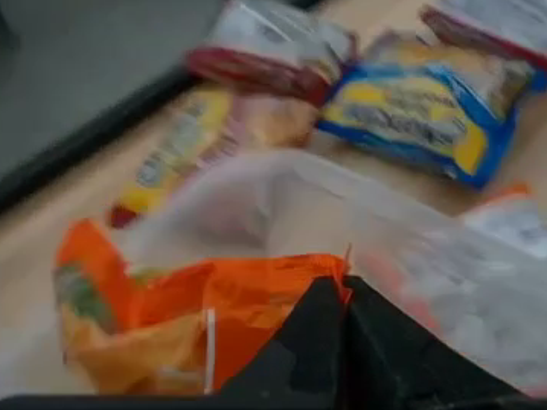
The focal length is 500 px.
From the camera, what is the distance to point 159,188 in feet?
1.140

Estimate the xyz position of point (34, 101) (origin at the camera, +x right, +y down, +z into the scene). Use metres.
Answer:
(-1.025, -0.445, 2.173)

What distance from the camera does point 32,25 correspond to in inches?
105.37

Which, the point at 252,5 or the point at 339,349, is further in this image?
the point at 252,5

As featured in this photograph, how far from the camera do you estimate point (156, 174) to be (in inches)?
14.01

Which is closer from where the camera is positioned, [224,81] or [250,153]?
[250,153]

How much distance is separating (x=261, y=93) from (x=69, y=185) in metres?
0.175

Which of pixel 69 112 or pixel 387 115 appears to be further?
pixel 69 112

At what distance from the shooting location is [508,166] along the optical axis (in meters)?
0.346

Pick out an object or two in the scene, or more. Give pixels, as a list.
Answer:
- orange ramen packet (174,323)

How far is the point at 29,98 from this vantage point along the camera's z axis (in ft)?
7.207

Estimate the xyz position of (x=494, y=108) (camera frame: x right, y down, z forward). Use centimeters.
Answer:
(15.4, -6.7, 33.7)

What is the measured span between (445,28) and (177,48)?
205.1cm

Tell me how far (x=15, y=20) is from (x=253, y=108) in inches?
112.73

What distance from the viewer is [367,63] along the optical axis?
39.1 cm

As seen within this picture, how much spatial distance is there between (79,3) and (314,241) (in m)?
2.909

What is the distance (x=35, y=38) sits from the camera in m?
2.565

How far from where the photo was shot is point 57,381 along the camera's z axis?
11.72 inches
